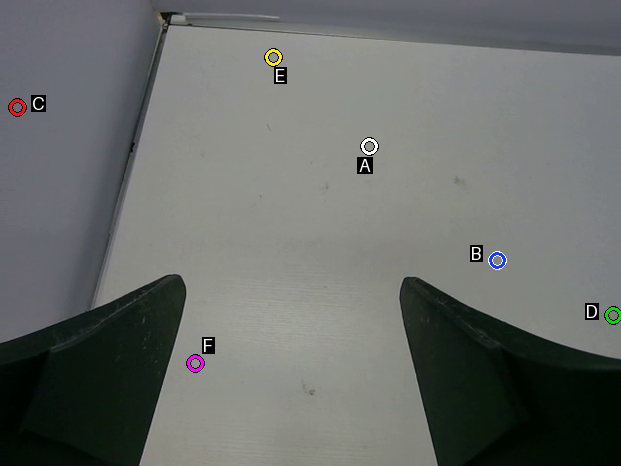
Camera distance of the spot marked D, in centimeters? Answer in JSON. {"estimate_cm": 48.5}
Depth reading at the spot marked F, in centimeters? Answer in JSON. {"estimate_cm": 46.7}
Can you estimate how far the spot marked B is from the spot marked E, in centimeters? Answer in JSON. {"estimate_cm": 46.6}
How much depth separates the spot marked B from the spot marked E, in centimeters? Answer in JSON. {"estimate_cm": 11.2}
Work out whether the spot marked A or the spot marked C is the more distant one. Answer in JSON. {"estimate": "spot marked A"}
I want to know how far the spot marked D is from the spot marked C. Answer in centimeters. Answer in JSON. {"estimate_cm": 74.2}
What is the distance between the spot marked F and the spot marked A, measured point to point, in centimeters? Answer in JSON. {"estimate_cm": 38.6}
